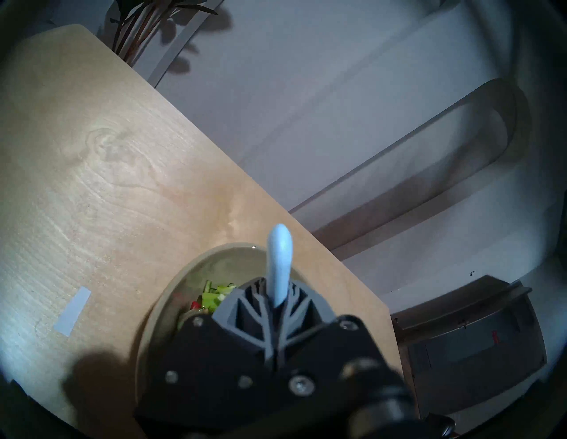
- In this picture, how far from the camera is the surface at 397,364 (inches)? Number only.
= 23.2
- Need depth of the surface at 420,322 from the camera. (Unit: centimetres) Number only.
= 334.6
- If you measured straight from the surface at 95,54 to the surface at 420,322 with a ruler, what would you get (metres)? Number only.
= 4.631
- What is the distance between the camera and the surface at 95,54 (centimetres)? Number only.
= 26.8
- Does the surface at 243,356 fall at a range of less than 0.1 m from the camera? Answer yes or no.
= Yes.
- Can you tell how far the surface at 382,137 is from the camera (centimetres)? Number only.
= 129.0
